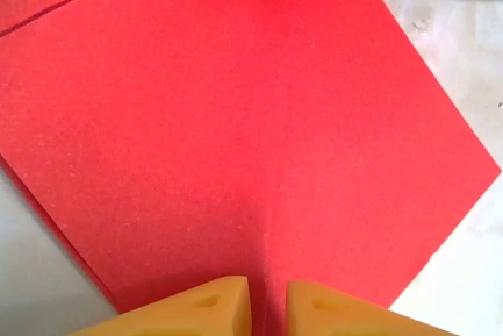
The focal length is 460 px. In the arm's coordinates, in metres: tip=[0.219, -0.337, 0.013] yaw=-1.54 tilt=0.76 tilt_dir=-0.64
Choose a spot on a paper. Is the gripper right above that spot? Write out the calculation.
Paper: pixel (223, 119)
Going straight down, the gripper lands at: (256, 297)
Offset right in the picture ≈ -0.009 m
Offset up in the picture ≈ 0.037 m
Picture right, in the arm's axes = (cos(yaw), sin(yaw)) = (cos(-1.54), sin(-1.54)) = (0.031, -1.000)
Picture up, in the arm's axes = (-sin(yaw), cos(yaw)) = (1.000, 0.031)
Move = offset right · picture right + offset up · picture up = -0.009 · (0.031, -1.000) + 0.037 · (1.000, 0.031) = (0.037, 0.010) m
Goal = tip + move = (0.219, -0.337) + (0.037, 0.010) = (0.256, -0.327) m
Length of the move = √(0.037² + 0.010²) = 0.038 m
Lined up (within 0.02 m)? 0.038 ≥ 0.02, so no
